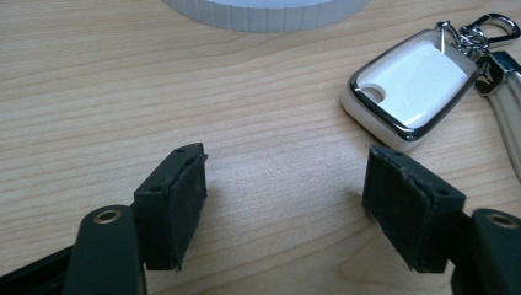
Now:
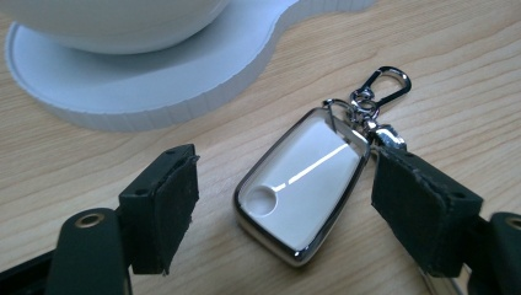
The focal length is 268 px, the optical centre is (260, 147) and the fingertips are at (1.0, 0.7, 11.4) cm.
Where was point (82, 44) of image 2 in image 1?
out of view
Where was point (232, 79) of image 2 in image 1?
out of view
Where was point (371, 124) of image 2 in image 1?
[482, 52]
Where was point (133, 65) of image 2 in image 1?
out of view
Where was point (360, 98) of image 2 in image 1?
[468, 35]
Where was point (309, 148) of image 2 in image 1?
[417, 63]
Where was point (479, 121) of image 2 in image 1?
out of view
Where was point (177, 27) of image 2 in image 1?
out of view
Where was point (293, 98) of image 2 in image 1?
[395, 30]
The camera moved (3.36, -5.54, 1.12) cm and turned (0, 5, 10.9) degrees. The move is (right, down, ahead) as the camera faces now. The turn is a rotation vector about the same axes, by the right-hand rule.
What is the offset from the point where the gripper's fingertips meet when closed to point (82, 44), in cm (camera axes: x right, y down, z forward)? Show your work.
Same point in image 1: out of view, so can't triangulate
Estimated depth ≈ 12.1 cm
Right of the camera = (x − centre x) × depth ÷ focal length = (82 − 260) × 12.1 ÷ 268 = -8.0 cm
Down from the camera = (y − centre y) × depth ÷ focal length = (44 − 147) × 12.1 ÷ 268 = -4.7 cm
Offset = (right, down, depth) − fingertips = (-8.0, -4.7, 12.1) − (1.0, 0.7, 11.4) = (-9.0, -5.4, 0.7) cm
Between the fingers? no
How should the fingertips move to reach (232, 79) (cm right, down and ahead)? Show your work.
Same point in image 1: out of view, so can't triangulate
Estimated depth ≈ 14.6 cm
Right of the camera = (x − centre x) × depth ÷ focal length = (232 − 260) × 14.6 ÷ 268 = -1.5 cm
Down from the camera = (y − centre y) × depth ÷ focal length = (79 − 147) × 14.6 ÷ 268 = -3.7 cm
Offset = (right, down, depth) − fingertips = (-1.5, -3.7, 14.6) − (1.0, 0.7, 11.4) = (-2.5, -4.4, 3.2) cm
Between the fingers? no
